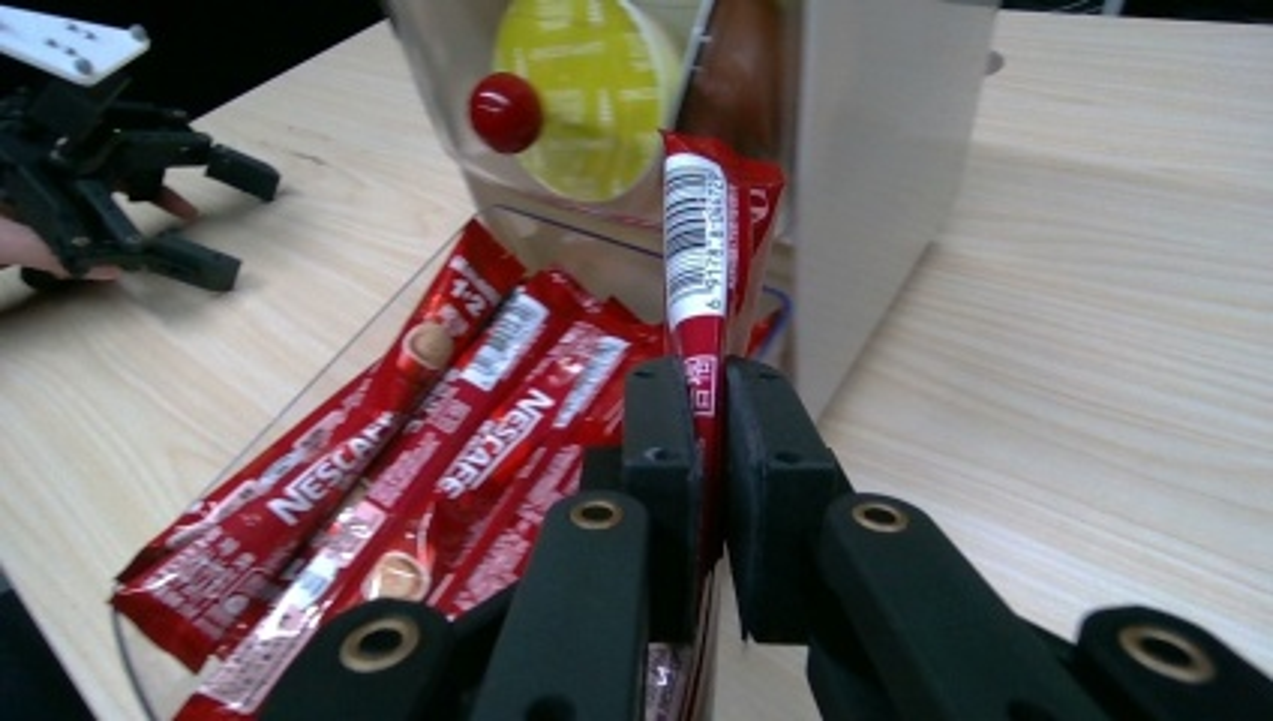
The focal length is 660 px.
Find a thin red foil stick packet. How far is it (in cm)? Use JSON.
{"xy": [187, 599], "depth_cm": 15.5}
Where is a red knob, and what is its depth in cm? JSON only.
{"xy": [505, 112], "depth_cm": 14.3}
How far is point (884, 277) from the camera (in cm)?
23.1
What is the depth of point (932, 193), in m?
0.246
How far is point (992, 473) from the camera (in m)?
0.217
